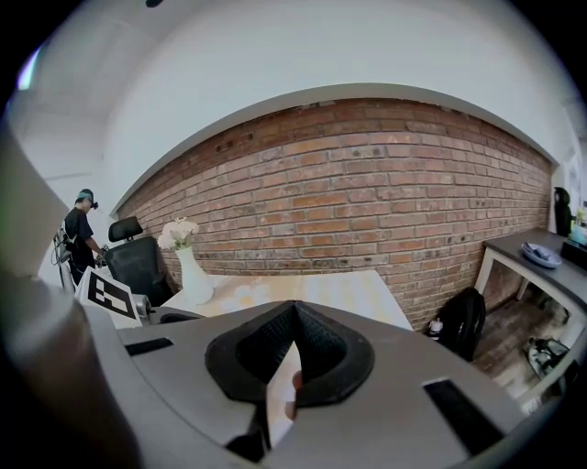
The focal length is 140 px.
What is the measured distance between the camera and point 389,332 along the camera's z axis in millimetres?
53

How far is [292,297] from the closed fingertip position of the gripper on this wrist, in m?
0.345

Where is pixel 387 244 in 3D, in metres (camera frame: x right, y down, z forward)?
(0.424, 0.049, 0.561)

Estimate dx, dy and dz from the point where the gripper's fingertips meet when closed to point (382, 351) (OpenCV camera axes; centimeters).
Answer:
(4.4, -0.3, -6.5)

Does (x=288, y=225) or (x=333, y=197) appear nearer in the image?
(x=333, y=197)

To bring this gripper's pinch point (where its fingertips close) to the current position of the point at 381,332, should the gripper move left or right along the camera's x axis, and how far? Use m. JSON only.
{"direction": "right", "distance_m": 0.051}

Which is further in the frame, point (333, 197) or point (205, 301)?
point (333, 197)

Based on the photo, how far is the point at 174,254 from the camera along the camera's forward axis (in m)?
0.898

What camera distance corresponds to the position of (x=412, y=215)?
1.649 ft

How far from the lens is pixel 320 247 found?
0.635 metres

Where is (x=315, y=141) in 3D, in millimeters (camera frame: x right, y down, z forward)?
(88, -389, 520)

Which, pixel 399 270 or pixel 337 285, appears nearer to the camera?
pixel 337 285

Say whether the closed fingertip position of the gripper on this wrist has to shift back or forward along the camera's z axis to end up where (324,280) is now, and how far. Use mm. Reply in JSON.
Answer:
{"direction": "forward", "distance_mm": 372}

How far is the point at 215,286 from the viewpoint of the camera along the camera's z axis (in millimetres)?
527

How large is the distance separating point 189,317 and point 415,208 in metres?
0.815

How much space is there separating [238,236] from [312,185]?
0.467 m

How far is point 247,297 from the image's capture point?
44.3 cm

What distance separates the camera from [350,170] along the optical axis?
52.1cm

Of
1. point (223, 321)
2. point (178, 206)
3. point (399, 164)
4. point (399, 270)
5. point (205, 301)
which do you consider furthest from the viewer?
point (178, 206)

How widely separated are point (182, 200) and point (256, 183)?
57.9cm

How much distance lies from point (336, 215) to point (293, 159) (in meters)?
0.307

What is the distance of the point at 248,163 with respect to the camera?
1.989 feet

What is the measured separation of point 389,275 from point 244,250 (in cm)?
76.6

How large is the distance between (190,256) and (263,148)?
0.541 m

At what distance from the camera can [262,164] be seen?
0.593m

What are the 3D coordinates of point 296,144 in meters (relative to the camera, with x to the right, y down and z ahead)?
(0.011, -0.386, 0.539)

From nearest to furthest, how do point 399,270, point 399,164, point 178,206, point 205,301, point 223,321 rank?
point 223,321, point 205,301, point 399,164, point 399,270, point 178,206
